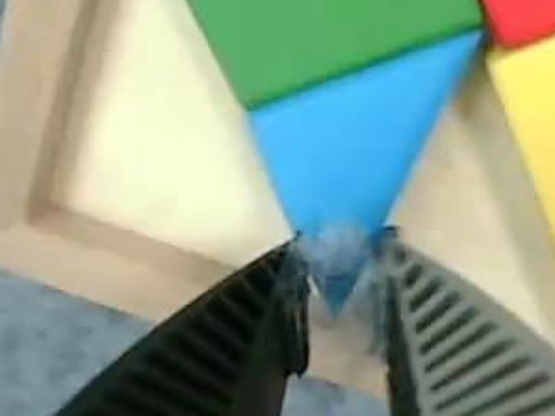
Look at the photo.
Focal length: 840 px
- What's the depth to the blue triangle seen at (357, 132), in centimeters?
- approximately 11.3cm
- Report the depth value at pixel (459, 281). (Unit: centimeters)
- approximately 10.9cm
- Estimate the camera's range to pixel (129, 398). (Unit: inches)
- approximately 3.9in
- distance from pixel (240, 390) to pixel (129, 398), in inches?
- approximately 0.5in
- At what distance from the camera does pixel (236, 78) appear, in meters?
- approximately 0.113m
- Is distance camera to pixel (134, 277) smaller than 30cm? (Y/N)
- Y
